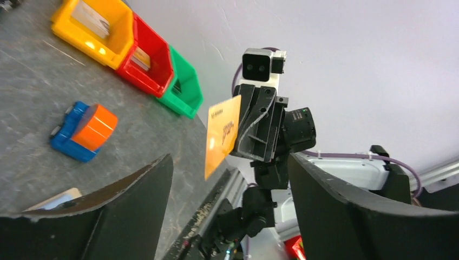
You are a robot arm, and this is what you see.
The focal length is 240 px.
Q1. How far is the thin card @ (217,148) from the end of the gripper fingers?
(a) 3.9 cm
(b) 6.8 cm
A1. (a)

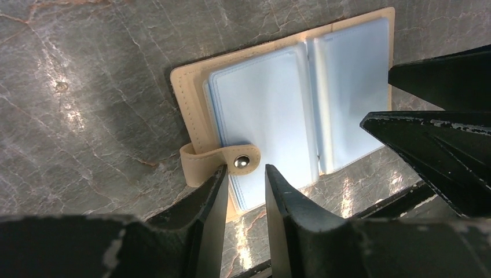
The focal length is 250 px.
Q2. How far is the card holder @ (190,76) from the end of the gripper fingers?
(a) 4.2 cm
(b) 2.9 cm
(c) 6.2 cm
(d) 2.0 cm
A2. (c)

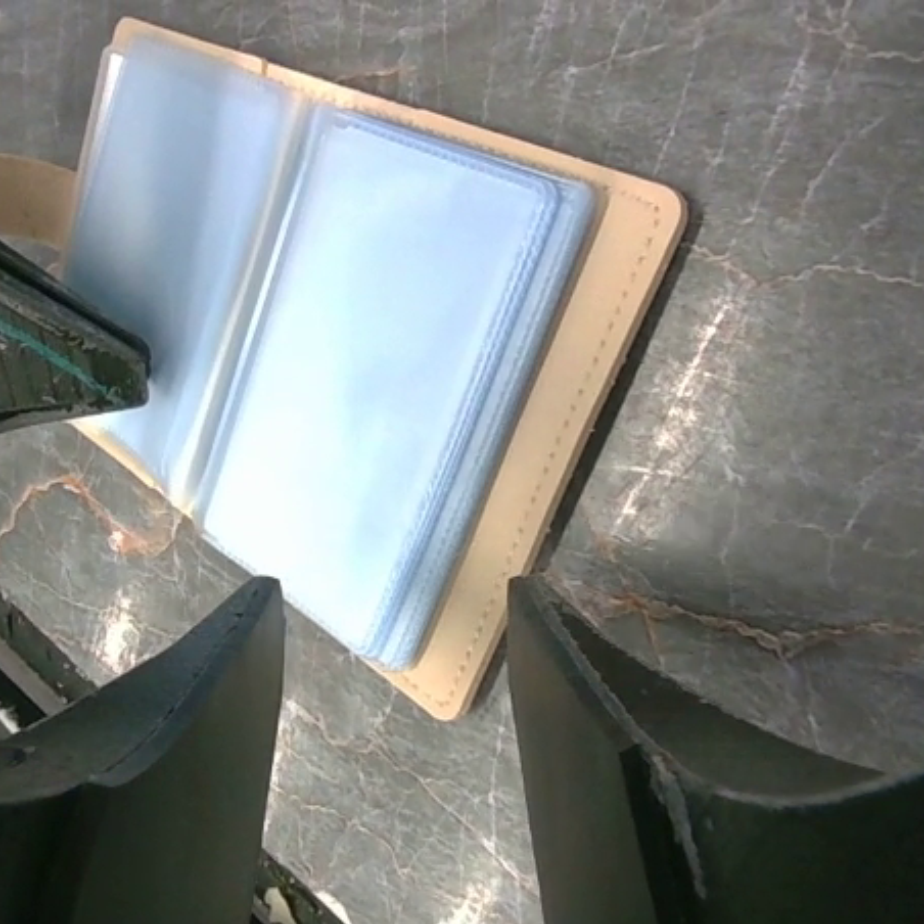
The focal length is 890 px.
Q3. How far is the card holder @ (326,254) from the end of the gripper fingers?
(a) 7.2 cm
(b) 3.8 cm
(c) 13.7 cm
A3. (a)

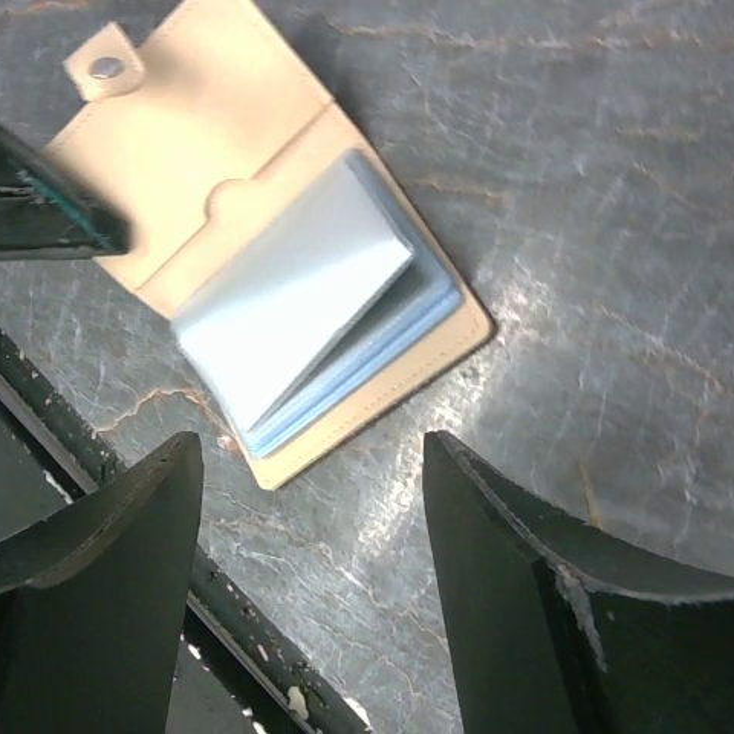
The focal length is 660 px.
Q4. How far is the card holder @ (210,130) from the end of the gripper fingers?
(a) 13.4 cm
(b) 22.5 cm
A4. (a)

